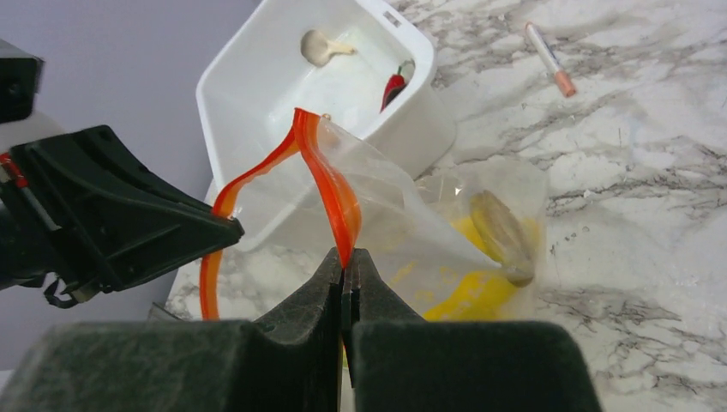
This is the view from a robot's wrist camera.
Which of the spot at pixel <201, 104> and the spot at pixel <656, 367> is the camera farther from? the spot at pixel <201, 104>
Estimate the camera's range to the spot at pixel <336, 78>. approximately 26.3 in
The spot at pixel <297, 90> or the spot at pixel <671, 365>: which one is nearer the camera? the spot at pixel <671, 365>
